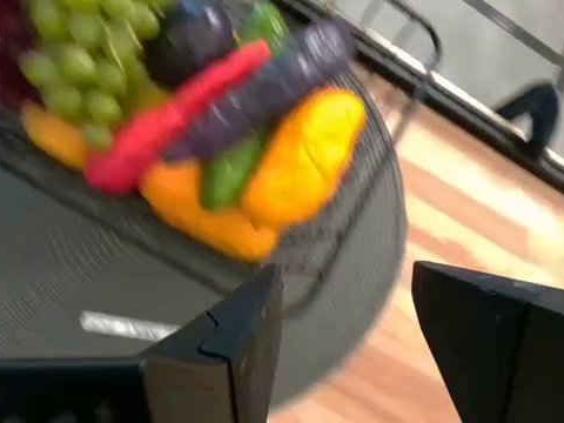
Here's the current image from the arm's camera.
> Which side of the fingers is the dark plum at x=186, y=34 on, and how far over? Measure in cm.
Roughly 9.0 centimetres left.
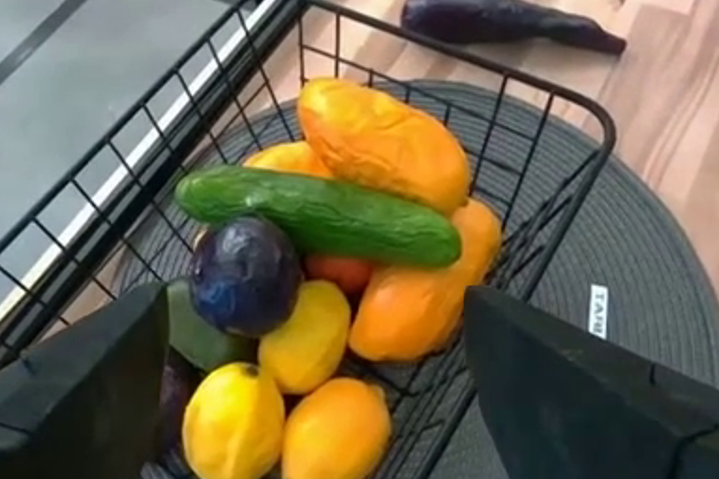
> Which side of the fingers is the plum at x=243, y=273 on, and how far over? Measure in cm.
Roughly 2.6 centimetres left.
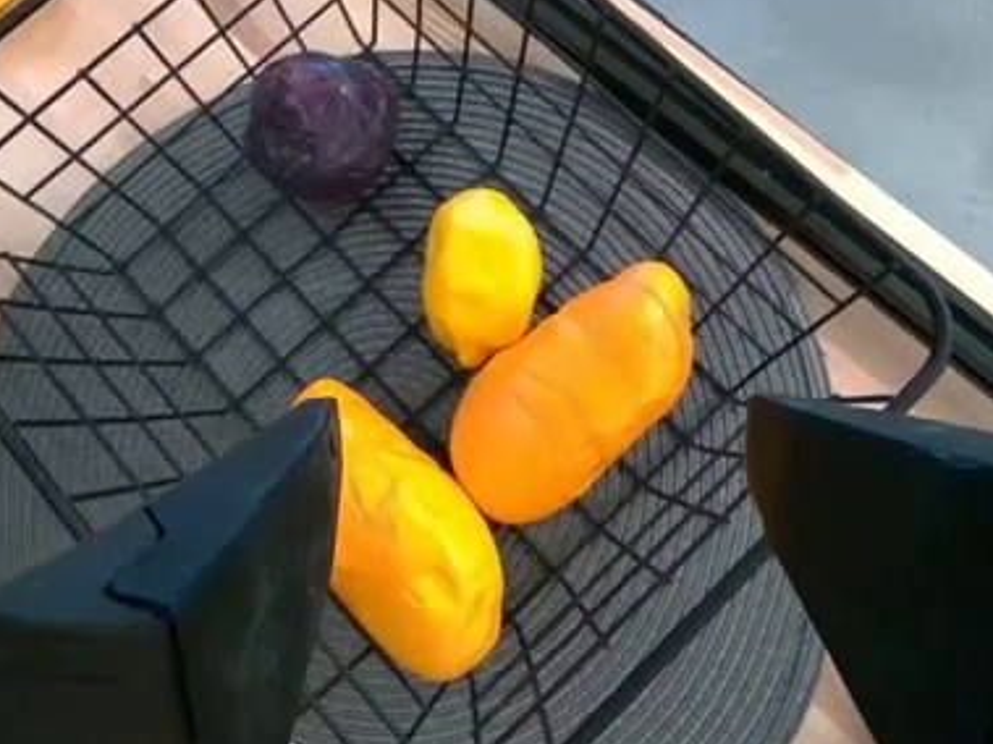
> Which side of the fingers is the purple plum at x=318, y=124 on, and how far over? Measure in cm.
Roughly 7.3 centimetres left.
